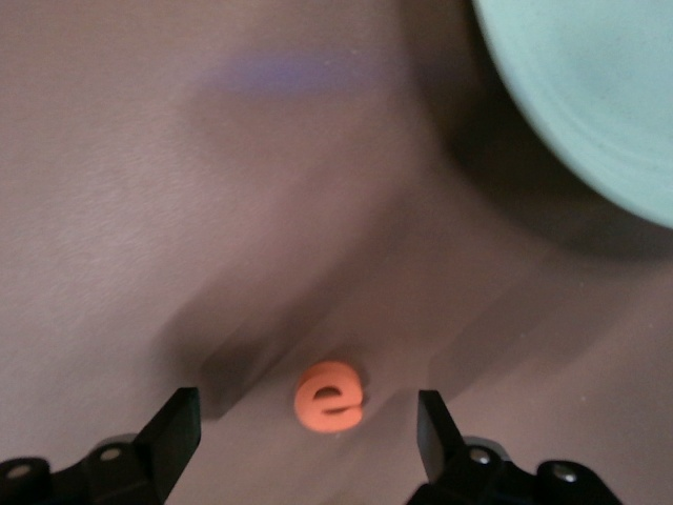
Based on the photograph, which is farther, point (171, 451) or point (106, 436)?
point (106, 436)

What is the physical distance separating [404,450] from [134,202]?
0.140 m

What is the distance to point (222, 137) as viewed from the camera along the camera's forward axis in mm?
130

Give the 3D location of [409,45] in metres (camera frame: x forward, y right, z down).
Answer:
(0.126, 0.022, -0.065)

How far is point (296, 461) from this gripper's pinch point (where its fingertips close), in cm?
2.5

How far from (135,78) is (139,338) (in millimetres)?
87

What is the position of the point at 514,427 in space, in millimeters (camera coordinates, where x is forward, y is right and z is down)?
(169, 73, 73)

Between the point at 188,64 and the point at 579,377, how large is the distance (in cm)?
18.5

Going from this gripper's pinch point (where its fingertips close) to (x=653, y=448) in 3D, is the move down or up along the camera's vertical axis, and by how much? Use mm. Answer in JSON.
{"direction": "down", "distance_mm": 26}

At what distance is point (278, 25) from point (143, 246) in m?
0.083

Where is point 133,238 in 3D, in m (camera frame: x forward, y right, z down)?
(0.136, -0.069, -0.005)

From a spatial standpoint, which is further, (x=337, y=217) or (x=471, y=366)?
(x=471, y=366)

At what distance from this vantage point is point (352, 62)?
126 mm

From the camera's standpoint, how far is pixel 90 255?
0.446 ft

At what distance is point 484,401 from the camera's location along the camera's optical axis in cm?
16.4

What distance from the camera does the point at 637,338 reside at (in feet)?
0.532

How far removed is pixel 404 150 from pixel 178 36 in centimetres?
7.8

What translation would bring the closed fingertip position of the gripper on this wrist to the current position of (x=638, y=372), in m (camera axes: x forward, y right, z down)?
(0.003, 0.135, -0.011)

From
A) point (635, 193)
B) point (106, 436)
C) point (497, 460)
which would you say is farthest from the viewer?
point (106, 436)

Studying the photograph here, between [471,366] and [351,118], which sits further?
[471,366]

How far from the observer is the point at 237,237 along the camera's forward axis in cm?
13.9

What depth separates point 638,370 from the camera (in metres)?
0.167

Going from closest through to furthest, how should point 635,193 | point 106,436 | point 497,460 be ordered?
point 497,460, point 635,193, point 106,436

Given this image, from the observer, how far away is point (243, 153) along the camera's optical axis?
131mm

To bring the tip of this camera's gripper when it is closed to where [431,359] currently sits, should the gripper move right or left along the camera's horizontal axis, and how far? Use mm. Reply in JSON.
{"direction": "right", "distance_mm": 47}

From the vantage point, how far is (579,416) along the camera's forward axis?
17.0 centimetres
